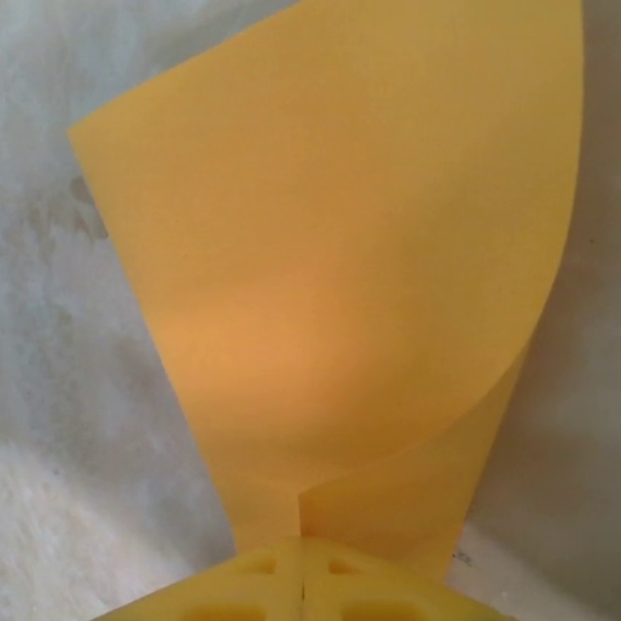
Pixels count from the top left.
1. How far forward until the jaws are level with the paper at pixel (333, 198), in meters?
0.033 meters
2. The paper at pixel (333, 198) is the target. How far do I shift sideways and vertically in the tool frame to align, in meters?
0.005 meters right and 0.053 meters up
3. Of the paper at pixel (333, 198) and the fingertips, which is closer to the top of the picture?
the paper at pixel (333, 198)
